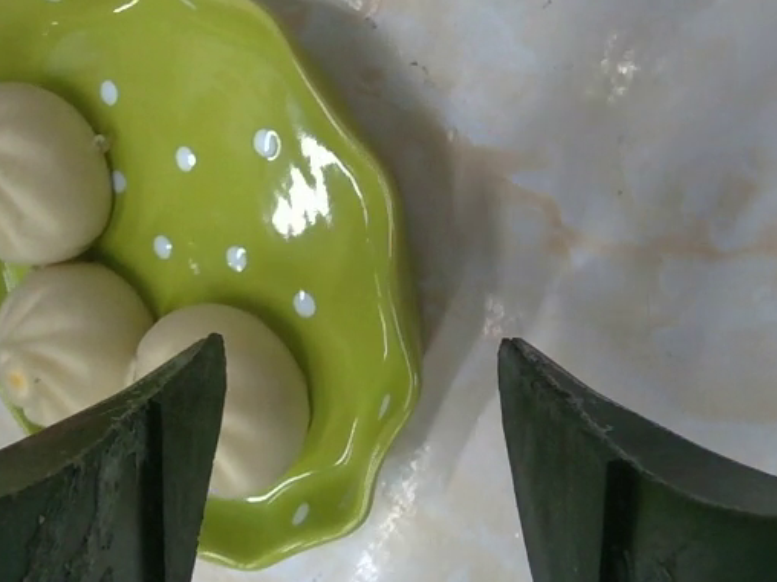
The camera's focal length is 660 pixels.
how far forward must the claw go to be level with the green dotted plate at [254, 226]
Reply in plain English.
Counting only the direction the gripper points, the green dotted plate at [254, 226] is ahead of the jaw tips by 5.1 cm.
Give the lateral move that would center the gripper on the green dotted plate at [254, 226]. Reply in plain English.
To line the gripper up with the green dotted plate at [254, 226], it needs to move 3.2 cm to the left.
